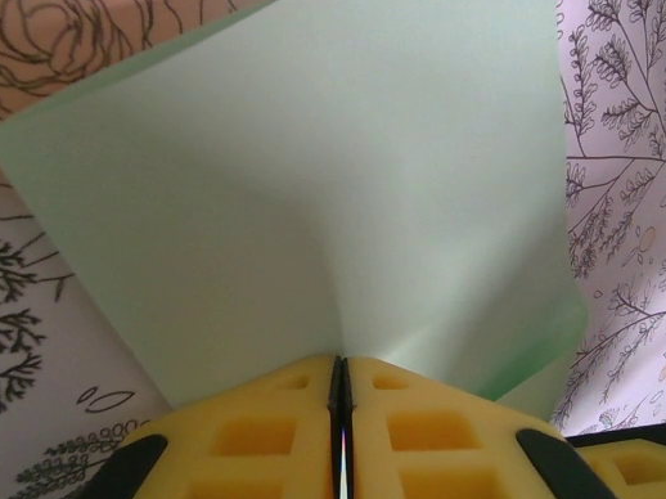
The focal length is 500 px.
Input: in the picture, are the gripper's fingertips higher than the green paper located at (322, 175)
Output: no
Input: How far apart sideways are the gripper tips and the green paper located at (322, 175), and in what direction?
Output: left 0.3 centimeters
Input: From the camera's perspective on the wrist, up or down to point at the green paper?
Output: up
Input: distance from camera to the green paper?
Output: approximately 7.8 centimeters
